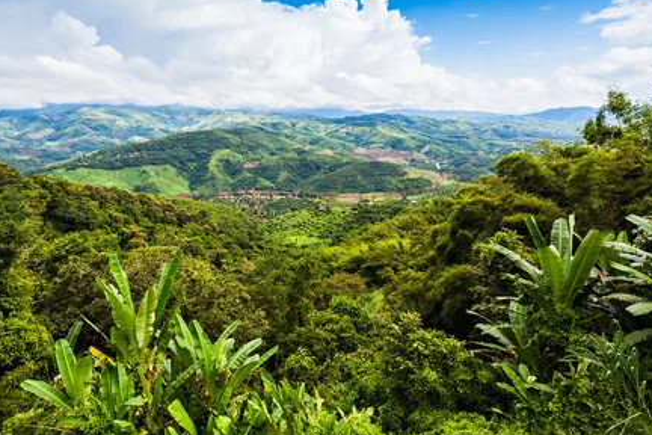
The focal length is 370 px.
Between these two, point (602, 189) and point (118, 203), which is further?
point (118, 203)

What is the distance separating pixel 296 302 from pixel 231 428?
12.4 metres

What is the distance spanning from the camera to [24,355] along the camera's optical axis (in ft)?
30.8

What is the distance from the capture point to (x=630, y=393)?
4.85 metres

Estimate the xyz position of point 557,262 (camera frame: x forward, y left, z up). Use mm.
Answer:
(6014, -3325, -618)

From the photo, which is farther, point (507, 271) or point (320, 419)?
point (507, 271)

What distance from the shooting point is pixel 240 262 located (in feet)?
111

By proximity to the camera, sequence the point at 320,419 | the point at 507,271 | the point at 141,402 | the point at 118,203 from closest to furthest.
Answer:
the point at 141,402
the point at 320,419
the point at 507,271
the point at 118,203

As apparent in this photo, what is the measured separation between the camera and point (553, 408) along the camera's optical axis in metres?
4.91

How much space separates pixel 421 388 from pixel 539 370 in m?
1.76

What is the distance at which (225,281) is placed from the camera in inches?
570

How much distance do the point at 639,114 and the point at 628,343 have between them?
26.1 metres

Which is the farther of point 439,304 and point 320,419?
point 439,304

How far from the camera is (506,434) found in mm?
4821

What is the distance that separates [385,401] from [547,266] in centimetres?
351

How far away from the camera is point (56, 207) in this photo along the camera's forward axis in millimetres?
29270

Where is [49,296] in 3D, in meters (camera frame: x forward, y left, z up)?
(12.81, 10.31, -2.95)

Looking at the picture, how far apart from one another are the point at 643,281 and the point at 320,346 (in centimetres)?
943

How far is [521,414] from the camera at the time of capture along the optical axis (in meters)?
5.21

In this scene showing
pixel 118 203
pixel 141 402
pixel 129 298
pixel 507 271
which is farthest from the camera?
pixel 118 203

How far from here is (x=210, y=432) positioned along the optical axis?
13.7 ft

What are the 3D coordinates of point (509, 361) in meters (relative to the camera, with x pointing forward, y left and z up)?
(6.82, -2.95, -2.35)

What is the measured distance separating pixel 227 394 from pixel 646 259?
5.93m
